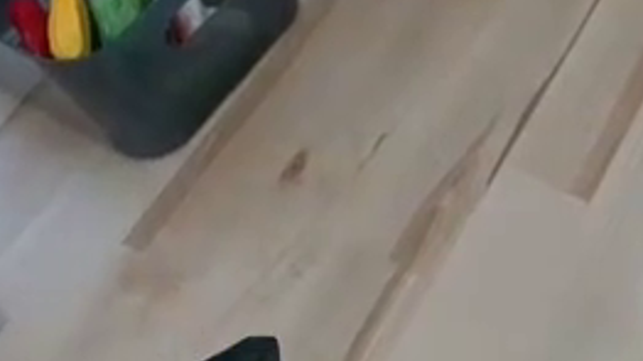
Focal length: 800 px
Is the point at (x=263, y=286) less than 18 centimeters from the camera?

No.

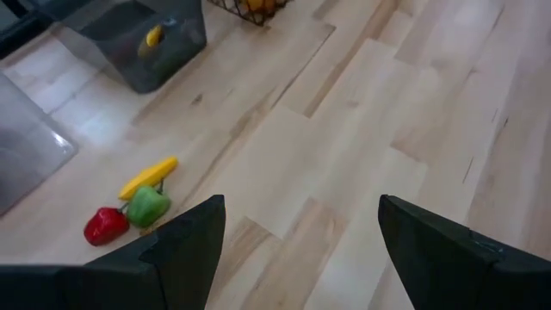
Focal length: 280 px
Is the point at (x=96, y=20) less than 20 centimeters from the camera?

No.

